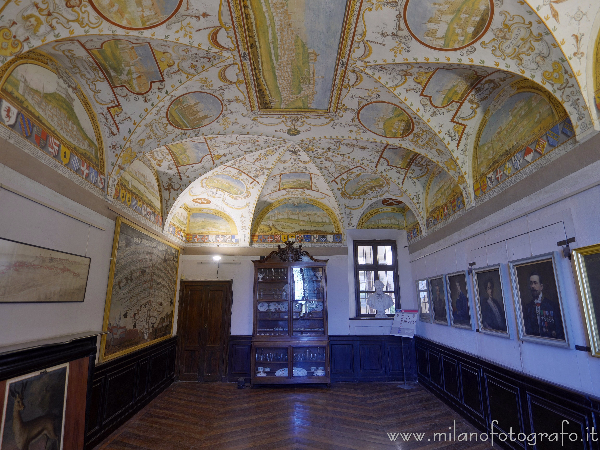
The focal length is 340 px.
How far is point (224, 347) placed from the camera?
927 centimetres

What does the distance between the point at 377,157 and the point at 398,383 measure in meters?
5.80

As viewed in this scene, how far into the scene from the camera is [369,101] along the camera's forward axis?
18.8 ft

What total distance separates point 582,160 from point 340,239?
6933 mm

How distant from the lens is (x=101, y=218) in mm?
5484

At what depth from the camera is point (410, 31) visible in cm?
423

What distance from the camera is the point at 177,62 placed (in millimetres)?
4750

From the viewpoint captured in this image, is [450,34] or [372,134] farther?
[372,134]

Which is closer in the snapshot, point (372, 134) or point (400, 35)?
point (400, 35)

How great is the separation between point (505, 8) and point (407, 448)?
5.82 m

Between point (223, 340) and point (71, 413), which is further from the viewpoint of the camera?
point (223, 340)

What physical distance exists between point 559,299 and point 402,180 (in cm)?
482

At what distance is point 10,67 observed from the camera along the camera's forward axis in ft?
12.0

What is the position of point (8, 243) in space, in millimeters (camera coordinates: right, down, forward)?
(-3101, 196, 3613)

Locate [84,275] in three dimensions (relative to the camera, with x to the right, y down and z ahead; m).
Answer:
(-3.16, 0.74, 4.97)

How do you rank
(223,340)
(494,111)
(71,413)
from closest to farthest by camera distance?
(71,413) → (494,111) → (223,340)

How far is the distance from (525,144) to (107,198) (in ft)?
20.9

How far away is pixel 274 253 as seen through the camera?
9492 millimetres

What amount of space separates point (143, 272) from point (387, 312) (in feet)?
21.6

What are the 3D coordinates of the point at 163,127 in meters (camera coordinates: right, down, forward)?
(-2.42, -1.72, 6.00)

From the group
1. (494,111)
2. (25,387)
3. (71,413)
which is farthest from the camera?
(494,111)

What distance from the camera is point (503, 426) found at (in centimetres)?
492

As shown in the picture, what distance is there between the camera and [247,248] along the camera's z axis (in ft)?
33.1
